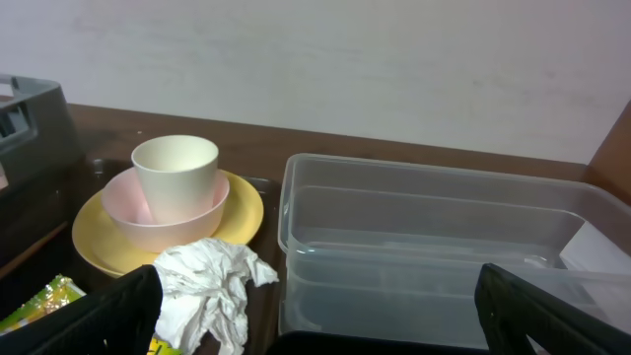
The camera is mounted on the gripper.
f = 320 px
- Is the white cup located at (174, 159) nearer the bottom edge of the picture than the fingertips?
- No.
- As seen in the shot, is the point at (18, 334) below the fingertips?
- Yes.
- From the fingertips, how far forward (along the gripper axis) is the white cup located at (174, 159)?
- 22.7 cm forward.
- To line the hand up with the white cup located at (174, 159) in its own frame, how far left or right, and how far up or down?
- Go 14.1 cm left and 4.7 cm down.
